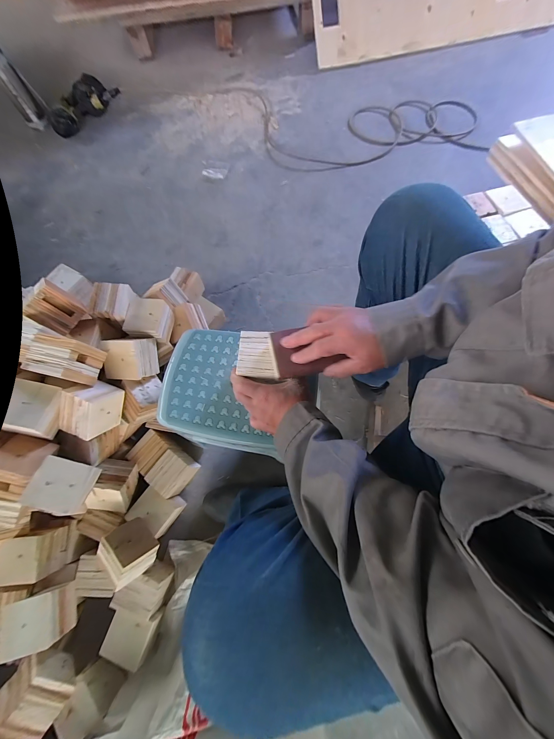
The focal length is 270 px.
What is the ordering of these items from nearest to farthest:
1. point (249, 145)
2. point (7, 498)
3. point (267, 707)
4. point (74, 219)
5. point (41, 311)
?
point (267, 707) < point (7, 498) < point (41, 311) < point (74, 219) < point (249, 145)

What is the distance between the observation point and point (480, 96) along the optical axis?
127.5 cm

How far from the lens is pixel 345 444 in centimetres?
32.5

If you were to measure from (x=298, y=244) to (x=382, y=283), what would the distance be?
0.66 m

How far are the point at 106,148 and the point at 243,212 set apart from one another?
2.534 ft

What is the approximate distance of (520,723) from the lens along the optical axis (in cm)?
11.6

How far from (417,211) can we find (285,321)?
0.53 m

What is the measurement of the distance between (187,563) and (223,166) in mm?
1476

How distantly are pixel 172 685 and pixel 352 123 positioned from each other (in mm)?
2035

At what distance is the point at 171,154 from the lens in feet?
3.96

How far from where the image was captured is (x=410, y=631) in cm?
17.6

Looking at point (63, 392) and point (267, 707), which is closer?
point (267, 707)

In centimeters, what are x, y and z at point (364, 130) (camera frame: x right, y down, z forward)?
(40.1, -109.2, 122.4)

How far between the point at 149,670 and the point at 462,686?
826 mm

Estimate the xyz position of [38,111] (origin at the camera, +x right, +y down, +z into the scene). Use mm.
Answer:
(-1145, -1237, 1283)

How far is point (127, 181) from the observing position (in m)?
1.18

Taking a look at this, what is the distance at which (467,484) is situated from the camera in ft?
0.63

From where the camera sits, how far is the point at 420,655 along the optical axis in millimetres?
170

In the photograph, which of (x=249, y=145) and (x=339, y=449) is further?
(x=249, y=145)

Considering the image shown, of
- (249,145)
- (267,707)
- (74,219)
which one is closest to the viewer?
(267,707)

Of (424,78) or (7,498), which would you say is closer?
(7,498)

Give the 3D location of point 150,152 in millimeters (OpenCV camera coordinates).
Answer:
(-574, -986, 1216)

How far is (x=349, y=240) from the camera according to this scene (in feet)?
3.33
